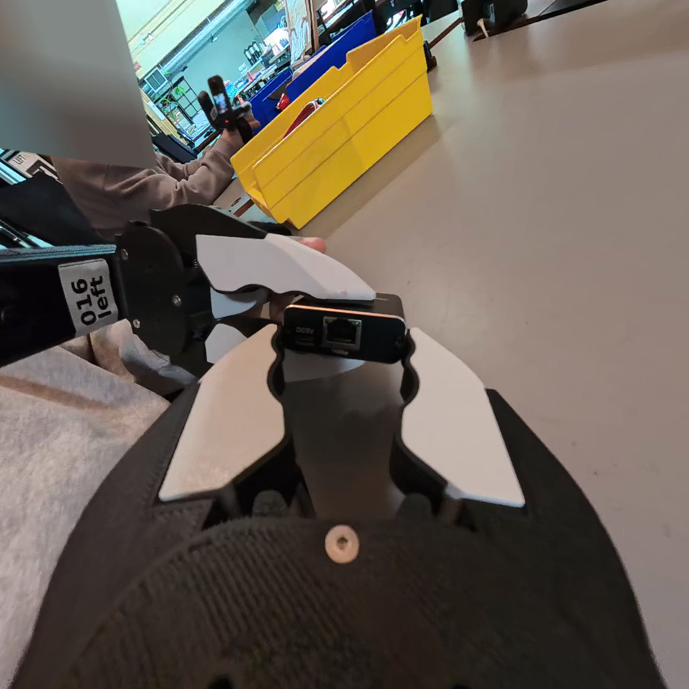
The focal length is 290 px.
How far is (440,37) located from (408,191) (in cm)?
60.9

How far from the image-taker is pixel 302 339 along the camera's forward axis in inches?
4.97

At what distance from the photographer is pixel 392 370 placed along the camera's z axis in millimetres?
209

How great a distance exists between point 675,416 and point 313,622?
0.164 metres

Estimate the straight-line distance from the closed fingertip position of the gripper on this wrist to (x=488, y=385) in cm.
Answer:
9.2

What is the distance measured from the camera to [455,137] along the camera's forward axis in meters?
0.355

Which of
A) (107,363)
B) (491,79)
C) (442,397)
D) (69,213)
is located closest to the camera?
(442,397)

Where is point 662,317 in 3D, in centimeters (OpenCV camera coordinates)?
(15.8, -1.4, 14.3)

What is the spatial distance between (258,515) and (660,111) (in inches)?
14.31

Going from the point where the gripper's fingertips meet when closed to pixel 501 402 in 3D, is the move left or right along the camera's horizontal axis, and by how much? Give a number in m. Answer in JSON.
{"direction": "right", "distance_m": 0.048}

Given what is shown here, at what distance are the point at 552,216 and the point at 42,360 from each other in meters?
0.397

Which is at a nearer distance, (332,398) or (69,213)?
(332,398)

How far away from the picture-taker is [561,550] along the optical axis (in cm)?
5.4

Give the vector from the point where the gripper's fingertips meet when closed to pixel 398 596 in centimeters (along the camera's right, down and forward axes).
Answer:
(0.9, 4.6, -10.1)

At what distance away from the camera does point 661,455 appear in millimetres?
117

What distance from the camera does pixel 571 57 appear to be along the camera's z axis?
12.69 inches

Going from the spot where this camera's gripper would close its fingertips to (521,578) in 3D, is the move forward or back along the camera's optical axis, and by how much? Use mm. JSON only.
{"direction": "back", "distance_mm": 99}

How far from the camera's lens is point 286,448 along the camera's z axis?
0.240 feet

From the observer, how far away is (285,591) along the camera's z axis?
0.147 feet

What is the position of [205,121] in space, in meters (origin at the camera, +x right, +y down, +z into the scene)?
(-2.032, -3.251, 4.213)

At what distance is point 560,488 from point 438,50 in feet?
2.747

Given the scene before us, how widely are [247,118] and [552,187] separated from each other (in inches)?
40.11

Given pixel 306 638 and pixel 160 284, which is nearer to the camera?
pixel 306 638

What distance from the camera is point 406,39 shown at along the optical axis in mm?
383

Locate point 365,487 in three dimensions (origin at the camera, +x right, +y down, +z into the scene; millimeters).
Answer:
(13, 85, 171)

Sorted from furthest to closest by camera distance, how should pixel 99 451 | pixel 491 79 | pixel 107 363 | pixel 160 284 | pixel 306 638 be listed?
pixel 491 79 → pixel 107 363 → pixel 99 451 → pixel 160 284 → pixel 306 638
